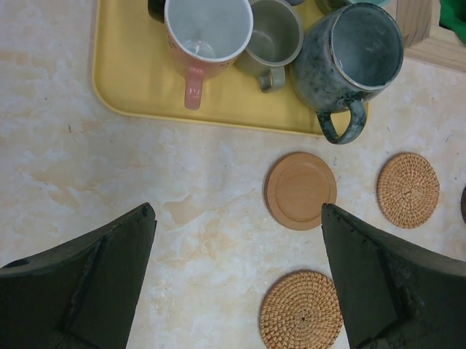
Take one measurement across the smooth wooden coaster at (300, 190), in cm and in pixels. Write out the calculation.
Real span ~ 8.9 cm
Edges: (278, 221), (320, 158)
Apparent span = sqrt((320 - 278)**2 + (221 - 158)**2) = 76 px
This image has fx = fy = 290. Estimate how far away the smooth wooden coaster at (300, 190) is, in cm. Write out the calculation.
Depth = focal length * real span / apparent span = 290 * 8.9 / 76 = 34.0 cm
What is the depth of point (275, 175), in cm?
31.9
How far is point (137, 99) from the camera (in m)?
0.283
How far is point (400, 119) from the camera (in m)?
0.371
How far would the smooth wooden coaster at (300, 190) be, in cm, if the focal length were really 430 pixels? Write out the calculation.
Depth = focal length * real span / apparent span = 430 * 8.9 / 76 = 50.4 cm
